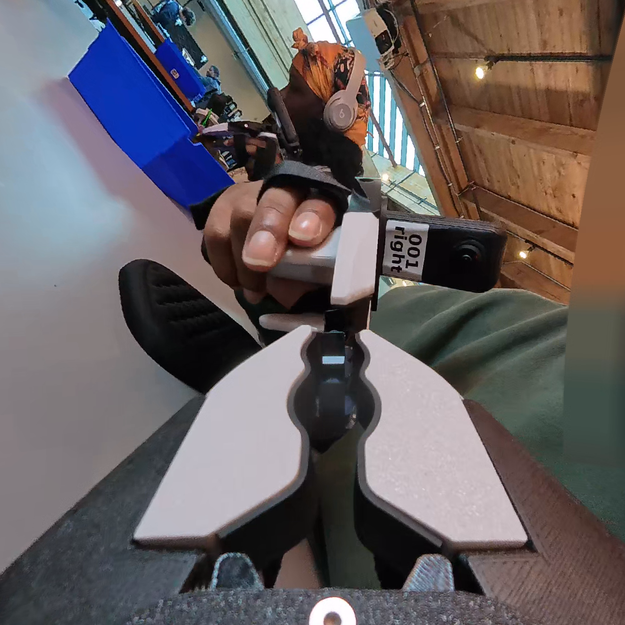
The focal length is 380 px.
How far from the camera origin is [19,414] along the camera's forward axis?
6.19 inches

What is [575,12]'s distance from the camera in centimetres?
302.2

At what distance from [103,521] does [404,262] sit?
0.24m

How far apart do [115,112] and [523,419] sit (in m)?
0.67

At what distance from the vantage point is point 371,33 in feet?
13.96

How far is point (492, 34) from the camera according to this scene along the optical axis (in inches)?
153.60

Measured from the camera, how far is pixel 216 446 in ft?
0.26

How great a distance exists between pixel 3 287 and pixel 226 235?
0.362ft

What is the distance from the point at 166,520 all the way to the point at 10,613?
22 mm

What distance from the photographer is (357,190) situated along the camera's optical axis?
0.666 ft

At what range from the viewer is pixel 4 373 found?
0.17 metres

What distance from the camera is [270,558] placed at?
0.07m

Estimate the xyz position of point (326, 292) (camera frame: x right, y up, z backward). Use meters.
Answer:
(0.010, 0.010, -0.226)

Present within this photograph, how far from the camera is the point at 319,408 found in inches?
4.84

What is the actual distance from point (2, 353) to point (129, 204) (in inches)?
12.48

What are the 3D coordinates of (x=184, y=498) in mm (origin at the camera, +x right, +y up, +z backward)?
(-23, -34, -67)

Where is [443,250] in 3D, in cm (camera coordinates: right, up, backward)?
(8.9, 3.9, -25.6)
